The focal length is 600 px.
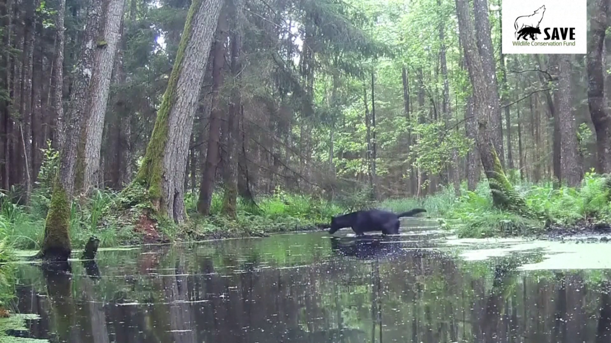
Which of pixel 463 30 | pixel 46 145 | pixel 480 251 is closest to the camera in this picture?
pixel 480 251

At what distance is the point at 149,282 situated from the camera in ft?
16.5

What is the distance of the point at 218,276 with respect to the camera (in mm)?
5234

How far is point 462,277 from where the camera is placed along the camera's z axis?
4.44 meters

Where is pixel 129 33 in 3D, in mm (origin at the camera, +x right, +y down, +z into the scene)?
(-5218, -4100, 17875)

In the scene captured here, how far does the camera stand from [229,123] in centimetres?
1509

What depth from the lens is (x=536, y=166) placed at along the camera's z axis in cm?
3556

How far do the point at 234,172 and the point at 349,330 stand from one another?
12.3 m

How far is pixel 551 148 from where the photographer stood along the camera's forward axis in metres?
31.8

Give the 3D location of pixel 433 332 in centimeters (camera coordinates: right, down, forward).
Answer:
(57, 72, 270)

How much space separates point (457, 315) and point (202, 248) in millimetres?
6511

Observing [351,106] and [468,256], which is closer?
[468,256]

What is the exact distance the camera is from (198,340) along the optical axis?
2.79 meters

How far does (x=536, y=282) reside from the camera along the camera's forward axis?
3.99 m

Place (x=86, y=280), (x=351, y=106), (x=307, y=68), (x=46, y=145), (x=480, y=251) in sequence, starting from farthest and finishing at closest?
(x=351, y=106) > (x=46, y=145) > (x=307, y=68) > (x=480, y=251) > (x=86, y=280)

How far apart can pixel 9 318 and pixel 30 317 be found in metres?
0.12

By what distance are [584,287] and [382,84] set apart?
126 feet

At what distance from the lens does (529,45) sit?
1483cm

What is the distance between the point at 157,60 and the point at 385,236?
7954 mm

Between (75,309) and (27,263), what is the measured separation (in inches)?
131

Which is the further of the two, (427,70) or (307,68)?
(427,70)

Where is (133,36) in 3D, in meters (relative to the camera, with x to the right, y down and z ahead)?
(-5.02, -3.95, 17.62)

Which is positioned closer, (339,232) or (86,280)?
(86,280)
